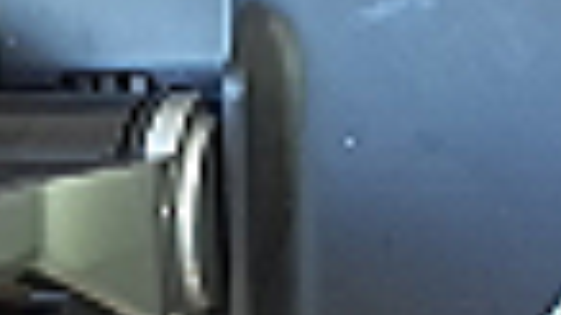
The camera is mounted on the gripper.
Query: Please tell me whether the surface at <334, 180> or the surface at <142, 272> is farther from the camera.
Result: The surface at <334, 180>.
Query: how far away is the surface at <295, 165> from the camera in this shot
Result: Around 38 cm.
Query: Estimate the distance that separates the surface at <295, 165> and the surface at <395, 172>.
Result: Close to 5 cm.
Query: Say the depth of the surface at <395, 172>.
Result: 38 cm from the camera.
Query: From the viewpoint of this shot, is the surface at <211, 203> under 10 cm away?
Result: No.
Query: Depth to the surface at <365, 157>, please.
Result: Estimated at 38 cm.
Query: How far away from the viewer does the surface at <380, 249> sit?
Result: 38 cm or so.
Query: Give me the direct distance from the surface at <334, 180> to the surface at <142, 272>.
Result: That's roughly 12 cm.
